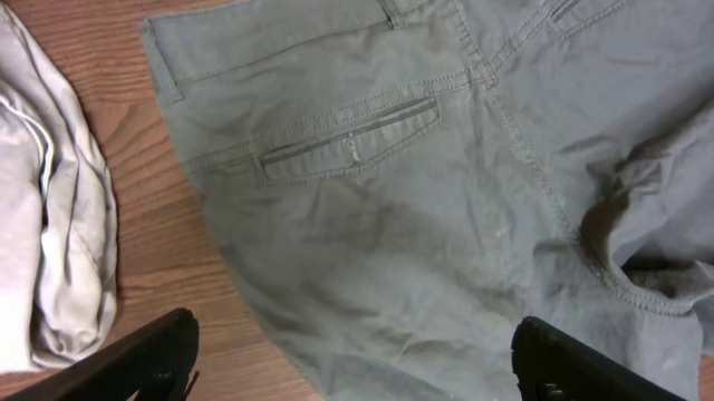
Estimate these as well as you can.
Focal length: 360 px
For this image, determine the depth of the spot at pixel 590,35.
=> About 27.5 cm.
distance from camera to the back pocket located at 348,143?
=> About 27.1 cm.
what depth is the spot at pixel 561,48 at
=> About 27.5 cm.
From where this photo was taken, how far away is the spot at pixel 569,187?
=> About 29.8 cm.
